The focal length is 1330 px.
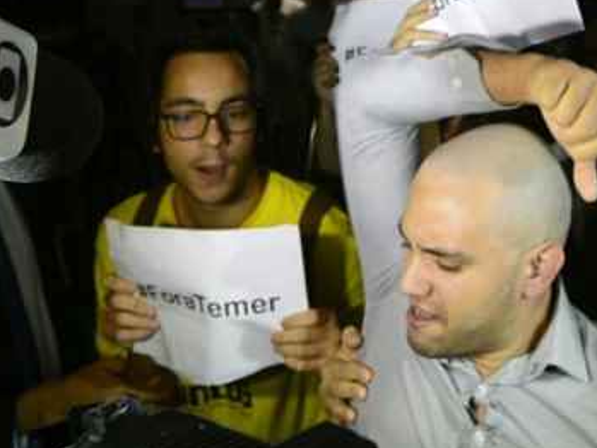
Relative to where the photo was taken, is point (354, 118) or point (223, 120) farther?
point (223, 120)

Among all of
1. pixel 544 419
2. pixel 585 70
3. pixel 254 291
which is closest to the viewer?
pixel 585 70

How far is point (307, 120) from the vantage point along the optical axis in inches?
120

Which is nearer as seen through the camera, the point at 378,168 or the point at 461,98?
the point at 461,98

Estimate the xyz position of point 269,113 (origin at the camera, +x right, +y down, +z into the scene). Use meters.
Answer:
(-0.05, -0.18, 2.15)

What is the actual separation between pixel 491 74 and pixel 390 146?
0.29m

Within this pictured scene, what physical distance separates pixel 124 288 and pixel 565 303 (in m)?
0.62

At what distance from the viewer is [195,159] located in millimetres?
2027

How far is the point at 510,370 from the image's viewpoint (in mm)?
1522

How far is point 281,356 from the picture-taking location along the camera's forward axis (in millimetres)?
1776

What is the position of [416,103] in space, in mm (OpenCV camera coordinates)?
(128, -131, 1433)

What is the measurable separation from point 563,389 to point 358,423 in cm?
26

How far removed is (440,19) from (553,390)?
0.44m

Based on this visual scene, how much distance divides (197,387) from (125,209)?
15.6 inches

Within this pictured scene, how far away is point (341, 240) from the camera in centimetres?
200

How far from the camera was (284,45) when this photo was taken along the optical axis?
726 cm

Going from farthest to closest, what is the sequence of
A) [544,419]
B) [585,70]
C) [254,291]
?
[254,291], [544,419], [585,70]

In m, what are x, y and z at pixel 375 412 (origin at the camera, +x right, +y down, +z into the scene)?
(0.09, 0.22, 1.58)

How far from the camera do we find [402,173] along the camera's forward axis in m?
1.62

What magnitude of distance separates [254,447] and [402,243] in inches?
37.1

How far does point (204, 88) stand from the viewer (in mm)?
2064

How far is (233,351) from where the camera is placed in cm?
179

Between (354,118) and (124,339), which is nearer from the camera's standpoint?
(354,118)
